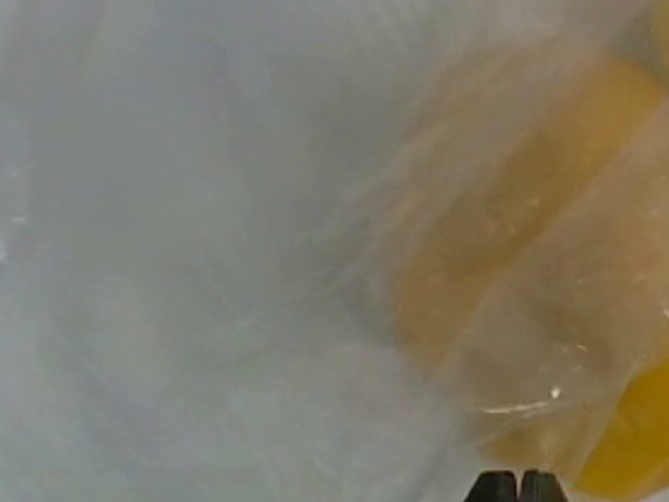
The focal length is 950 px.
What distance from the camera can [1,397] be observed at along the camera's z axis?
200 mm

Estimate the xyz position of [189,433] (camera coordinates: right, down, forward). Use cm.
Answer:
(-3.0, 3.9, 20.4)

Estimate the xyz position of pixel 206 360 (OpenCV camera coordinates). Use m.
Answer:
(-0.026, 0.023, 0.203)

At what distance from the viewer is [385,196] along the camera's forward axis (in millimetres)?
203

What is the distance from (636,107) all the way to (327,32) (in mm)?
67

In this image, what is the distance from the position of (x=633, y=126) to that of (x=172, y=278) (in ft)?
0.336

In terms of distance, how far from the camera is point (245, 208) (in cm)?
20.1

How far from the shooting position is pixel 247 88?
19.9 cm

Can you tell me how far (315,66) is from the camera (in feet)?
0.656

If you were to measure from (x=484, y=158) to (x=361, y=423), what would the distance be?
0.063m

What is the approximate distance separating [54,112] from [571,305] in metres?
0.110

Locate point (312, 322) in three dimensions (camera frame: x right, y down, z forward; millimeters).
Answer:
(-4, 15, 205)

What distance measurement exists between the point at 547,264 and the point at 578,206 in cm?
1.4

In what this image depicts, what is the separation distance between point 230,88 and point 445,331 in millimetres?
66

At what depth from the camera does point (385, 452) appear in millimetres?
208

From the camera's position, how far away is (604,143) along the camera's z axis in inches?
7.95

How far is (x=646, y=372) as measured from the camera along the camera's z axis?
0.672ft

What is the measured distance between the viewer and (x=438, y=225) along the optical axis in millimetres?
203
